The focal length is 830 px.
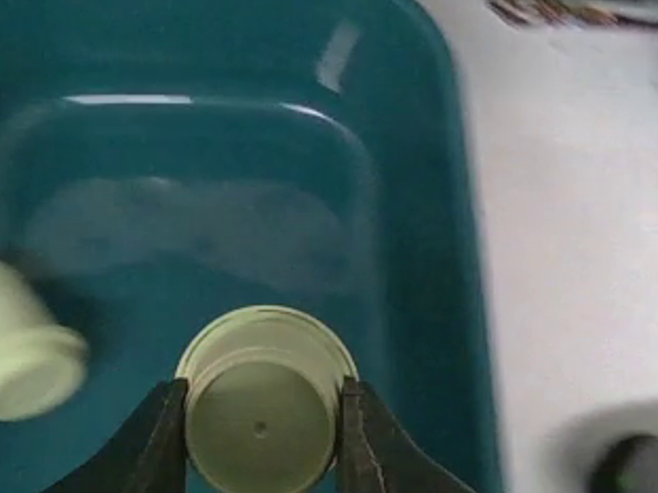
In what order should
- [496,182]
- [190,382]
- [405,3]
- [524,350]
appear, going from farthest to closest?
1. [496,182]
2. [524,350]
3. [405,3]
4. [190,382]

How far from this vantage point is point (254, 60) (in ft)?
0.954

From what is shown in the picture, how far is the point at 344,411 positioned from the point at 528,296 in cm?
18.3

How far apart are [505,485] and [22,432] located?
14.4 centimetres

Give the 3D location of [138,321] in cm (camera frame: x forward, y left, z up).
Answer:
(26.6, 6.2, -2.4)

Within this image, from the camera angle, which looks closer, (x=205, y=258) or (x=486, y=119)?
(x=205, y=258)

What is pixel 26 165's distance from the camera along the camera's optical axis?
0.284 metres

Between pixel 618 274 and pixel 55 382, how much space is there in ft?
0.648

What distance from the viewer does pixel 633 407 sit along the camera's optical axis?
28.2 centimetres

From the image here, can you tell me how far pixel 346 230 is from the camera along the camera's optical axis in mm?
290

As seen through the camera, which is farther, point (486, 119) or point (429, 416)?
point (486, 119)

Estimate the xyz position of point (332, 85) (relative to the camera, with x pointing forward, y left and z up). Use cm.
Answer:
(29.7, -0.1, 5.6)

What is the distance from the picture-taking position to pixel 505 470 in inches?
7.92

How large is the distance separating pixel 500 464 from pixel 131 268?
0.451 ft

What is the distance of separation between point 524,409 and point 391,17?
0.436 feet

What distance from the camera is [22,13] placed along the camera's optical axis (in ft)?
0.852

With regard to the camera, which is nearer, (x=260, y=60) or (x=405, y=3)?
(x=405, y=3)

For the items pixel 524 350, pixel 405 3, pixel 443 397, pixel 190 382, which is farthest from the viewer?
pixel 524 350

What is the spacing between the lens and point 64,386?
241 millimetres

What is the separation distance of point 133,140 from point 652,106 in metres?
0.201

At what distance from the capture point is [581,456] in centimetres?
27.2

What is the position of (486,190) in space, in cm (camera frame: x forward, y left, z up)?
(31.2, -5.7, 2.0)

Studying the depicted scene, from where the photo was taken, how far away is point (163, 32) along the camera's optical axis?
278mm
